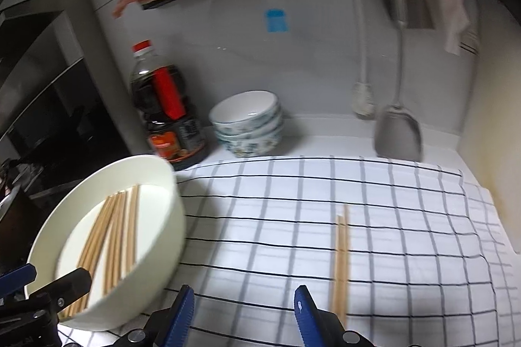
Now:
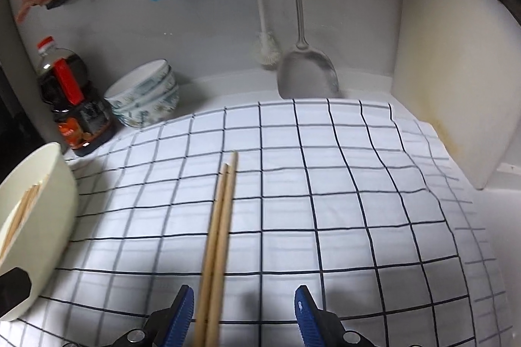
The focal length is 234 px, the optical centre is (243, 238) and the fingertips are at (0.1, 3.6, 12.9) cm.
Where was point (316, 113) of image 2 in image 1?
[407, 176]
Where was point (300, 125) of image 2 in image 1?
[395, 186]
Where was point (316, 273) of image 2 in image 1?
[407, 317]
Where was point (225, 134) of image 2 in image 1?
[334, 184]
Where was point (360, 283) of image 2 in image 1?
[433, 327]
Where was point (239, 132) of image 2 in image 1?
[346, 184]
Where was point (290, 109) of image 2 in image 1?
[387, 169]
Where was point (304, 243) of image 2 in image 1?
[400, 294]
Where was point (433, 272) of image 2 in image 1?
[478, 322]
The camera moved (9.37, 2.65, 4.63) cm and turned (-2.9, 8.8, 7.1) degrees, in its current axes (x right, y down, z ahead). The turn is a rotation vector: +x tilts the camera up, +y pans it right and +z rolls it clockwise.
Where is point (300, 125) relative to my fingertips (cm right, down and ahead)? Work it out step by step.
Match in image 1: (395, 186)
Lens distortion: too large to triangulate
Depth by eye: about 26.9 cm
Right of the camera: about 7.3 cm
Down from the camera: about -14.6 cm
From the fingertips = (right, down, depth) - fingertips = (7.3, -14.6, 26.9) - (0.1, 3.6, 12.9) = (7.2, -18.2, 14.0) cm
If I closed now, would that point be between the fingertips? no
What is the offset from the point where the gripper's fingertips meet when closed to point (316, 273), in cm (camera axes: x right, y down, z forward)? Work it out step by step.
Match in image 1: (407, 317)
Lens distortion: too large to triangulate
Depth by eye: about 17.5 cm
Right of the camera: about 5.7 cm
Down from the camera: about 2.7 cm
From the fingertips = (right, down, depth) - fingertips = (5.7, 2.7, 17.5) - (0.1, 3.6, 12.9) = (5.6, -0.9, 4.6) cm
If I closed now, would that point be between the fingertips? no
